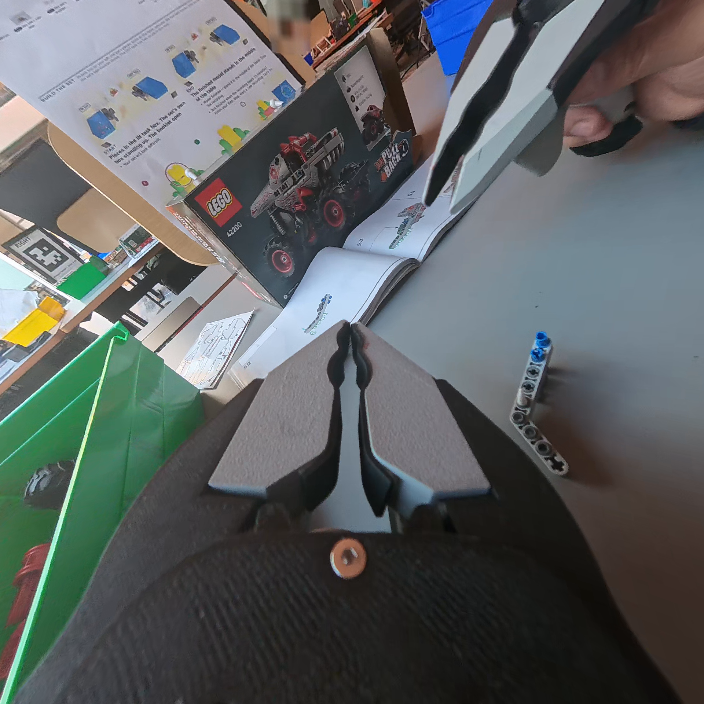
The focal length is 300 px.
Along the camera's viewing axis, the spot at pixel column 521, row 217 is 239 millimeters out.
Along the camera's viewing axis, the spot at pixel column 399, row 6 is 3754 millimeters out.
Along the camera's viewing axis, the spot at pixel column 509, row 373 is 169 millimeters out.
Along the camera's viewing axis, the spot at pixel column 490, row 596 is 45 millimeters out.
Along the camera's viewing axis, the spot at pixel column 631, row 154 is 220 millimeters out.
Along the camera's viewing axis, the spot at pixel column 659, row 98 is 177 millimeters out.
